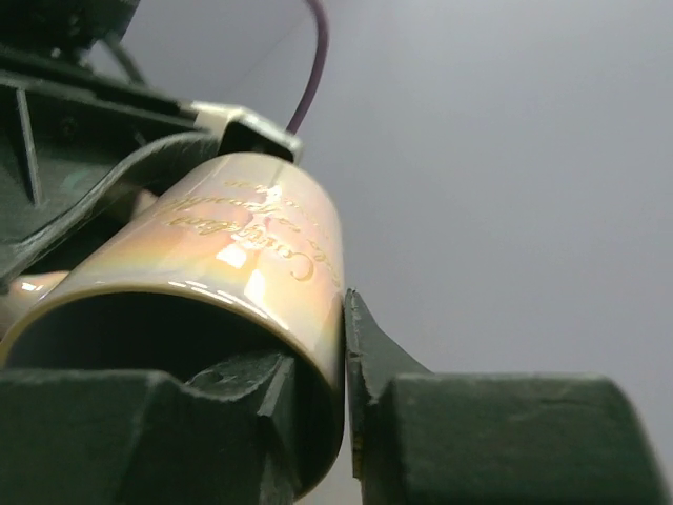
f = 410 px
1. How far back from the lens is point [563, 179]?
~0.552 m
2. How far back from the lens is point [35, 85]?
~0.153 m
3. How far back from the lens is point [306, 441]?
~0.113 m
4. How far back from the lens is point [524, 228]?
~0.566 m
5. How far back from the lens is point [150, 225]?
~0.115 m
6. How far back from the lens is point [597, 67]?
~0.557 m
